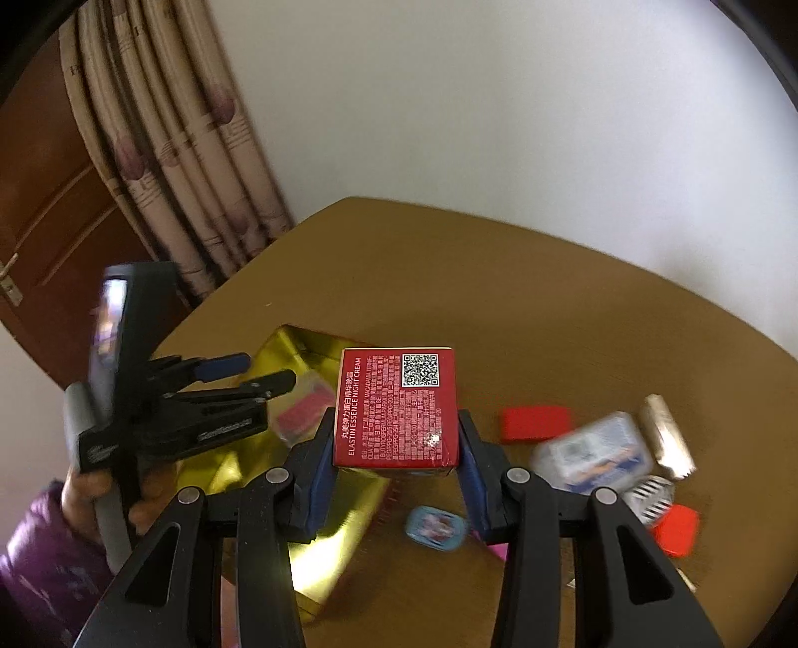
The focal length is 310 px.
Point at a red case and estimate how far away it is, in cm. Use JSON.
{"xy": [397, 397], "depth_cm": 10.4}
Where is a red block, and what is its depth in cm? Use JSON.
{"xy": [536, 421], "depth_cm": 21.4}
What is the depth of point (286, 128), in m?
0.61
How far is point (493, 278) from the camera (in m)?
0.32
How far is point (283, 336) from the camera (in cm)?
28.4
